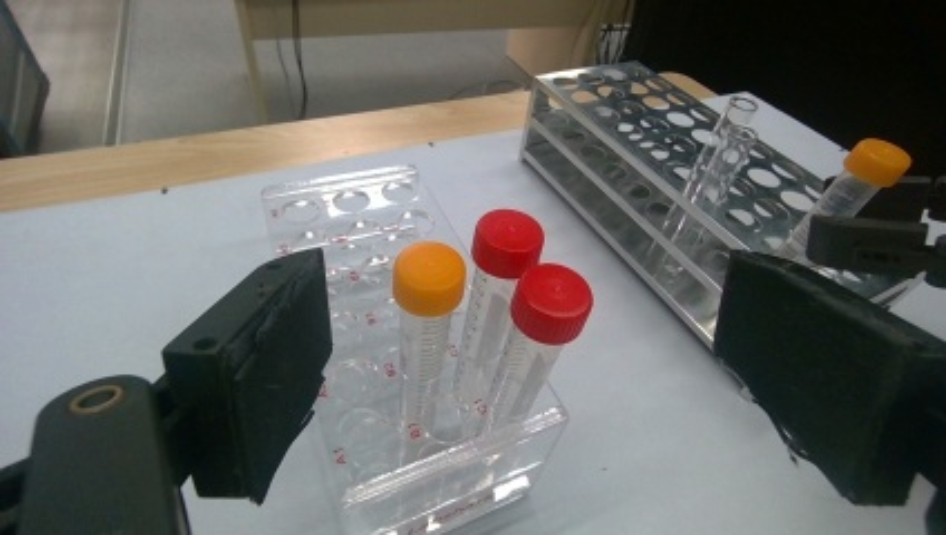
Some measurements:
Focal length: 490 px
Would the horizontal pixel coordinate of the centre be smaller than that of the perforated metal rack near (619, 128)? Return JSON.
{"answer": "yes"}

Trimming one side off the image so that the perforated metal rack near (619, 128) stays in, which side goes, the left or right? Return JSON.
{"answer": "left"}

